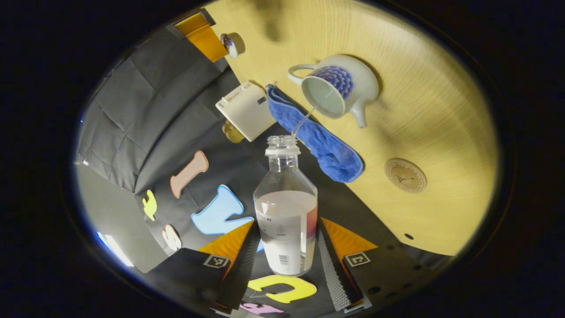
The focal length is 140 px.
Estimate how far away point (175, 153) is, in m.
0.697
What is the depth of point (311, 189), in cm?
11.6
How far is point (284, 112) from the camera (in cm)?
40.3
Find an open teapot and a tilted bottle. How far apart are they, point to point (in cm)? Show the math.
Open teapot: pixel (337, 88), depth ≈ 10.4 cm
Tilted bottle: pixel (286, 221), depth ≈ 9.9 cm
Difference across the image ≈ 13.5 cm
Depth difference = 10.4 − 9.9 = 0.5 cm
Distance = √(difference across the image² + depth difference²) = √(13.5² + 0.5²) = 13.5 cm
